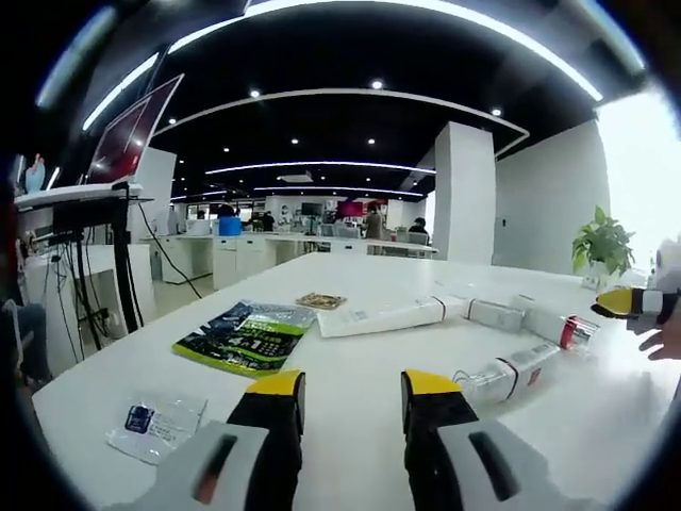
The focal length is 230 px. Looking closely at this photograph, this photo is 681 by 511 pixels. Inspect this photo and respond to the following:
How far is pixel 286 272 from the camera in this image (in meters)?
0.667

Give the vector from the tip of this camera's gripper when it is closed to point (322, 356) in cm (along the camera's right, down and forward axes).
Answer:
(-2.8, 4.7, 11.0)

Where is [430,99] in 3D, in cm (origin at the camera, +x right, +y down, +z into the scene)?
(106.2, -224.8, 222.4)

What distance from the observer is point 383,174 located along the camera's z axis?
520.7 centimetres

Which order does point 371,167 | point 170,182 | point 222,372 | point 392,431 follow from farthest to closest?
point 371,167 → point 170,182 → point 222,372 → point 392,431

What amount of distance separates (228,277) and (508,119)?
14.750 feet

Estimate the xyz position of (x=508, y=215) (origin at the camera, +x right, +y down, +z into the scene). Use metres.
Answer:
(2.491, -0.832, 2.843)

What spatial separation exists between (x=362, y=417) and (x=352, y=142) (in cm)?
473.1

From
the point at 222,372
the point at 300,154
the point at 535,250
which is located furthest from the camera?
the point at 300,154

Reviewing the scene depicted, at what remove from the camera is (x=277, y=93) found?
2319 millimetres

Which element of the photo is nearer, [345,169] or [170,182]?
[170,182]

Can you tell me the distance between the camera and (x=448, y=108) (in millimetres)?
2478

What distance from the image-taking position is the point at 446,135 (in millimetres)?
2603

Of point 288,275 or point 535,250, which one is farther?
point 535,250

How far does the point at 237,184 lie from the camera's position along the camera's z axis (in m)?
5.106

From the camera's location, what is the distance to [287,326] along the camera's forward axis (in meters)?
0.296

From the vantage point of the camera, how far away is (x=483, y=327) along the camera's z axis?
0.316m

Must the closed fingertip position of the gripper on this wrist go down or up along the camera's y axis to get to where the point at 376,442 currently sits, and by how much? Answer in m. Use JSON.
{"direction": "down", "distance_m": 0.069}

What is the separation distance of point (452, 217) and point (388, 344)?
2.763 m

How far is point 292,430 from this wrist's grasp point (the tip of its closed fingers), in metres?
0.065

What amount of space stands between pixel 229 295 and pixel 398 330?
1.072ft

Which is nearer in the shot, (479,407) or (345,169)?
(479,407)

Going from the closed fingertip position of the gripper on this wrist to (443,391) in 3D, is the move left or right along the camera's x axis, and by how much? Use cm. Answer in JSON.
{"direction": "right", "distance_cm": 4.4}

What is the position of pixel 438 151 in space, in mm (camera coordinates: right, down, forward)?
(1382, -1825, 2981)

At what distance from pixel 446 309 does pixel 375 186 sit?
17.646ft

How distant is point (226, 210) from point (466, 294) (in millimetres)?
5157

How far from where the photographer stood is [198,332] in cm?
23.8
